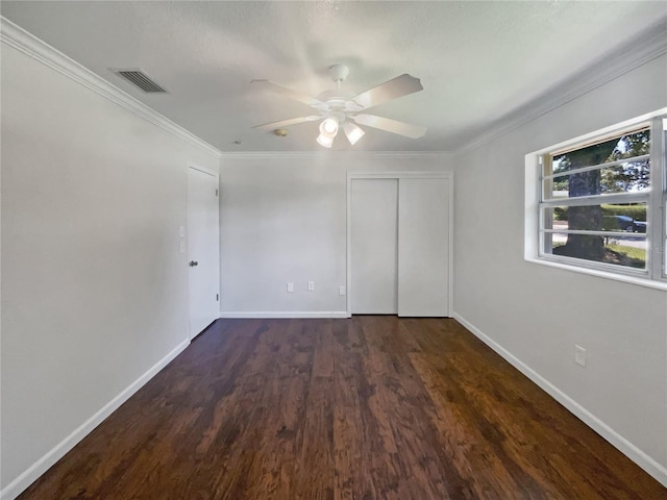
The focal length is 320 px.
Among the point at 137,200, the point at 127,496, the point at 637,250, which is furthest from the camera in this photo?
the point at 137,200

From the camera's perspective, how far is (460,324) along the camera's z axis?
160 inches

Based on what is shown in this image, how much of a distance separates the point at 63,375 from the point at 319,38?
7.59 ft

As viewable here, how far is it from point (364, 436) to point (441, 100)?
95.2 inches

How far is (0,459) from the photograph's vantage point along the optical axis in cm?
146

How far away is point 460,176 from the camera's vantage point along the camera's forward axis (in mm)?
4078

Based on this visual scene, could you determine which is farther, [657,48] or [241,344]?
[241,344]

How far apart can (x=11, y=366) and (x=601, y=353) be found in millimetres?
3244

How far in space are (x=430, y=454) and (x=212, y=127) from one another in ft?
10.5

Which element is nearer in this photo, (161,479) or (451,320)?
(161,479)

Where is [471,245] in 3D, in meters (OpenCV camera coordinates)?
(1.66, -0.06, 3.81)

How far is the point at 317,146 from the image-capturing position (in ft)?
12.7

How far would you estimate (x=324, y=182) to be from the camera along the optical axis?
13.9 feet

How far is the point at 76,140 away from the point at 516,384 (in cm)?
353

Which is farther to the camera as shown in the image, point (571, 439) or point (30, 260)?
point (571, 439)

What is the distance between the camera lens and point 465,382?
2.58m

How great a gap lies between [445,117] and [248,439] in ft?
9.51

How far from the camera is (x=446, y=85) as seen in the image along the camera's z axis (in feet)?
7.07

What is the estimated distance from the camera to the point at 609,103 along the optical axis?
1897 mm

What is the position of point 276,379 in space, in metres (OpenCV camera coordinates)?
(-0.48, 1.09, 2.66)

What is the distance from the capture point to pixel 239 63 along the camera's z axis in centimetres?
183

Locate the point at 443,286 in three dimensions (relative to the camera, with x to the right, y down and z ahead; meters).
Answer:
(1.51, 0.51, 4.33)

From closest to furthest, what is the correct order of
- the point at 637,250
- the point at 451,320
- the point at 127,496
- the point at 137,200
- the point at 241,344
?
the point at 127,496 → the point at 637,250 → the point at 137,200 → the point at 241,344 → the point at 451,320
